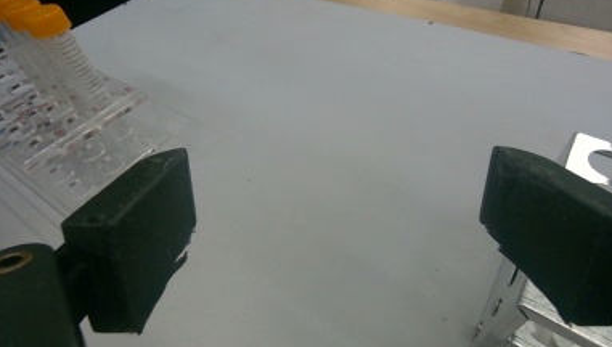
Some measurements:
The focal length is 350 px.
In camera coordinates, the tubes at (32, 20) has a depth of one hundred ninety-four millimetres.
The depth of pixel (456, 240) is two hundred fifteen millimetres.
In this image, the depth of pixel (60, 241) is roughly two hundred thirty-eight millimetres.
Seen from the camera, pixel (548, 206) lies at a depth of seventy-five millimetres.
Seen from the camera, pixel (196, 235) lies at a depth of two hundred thirty-four millimetres.
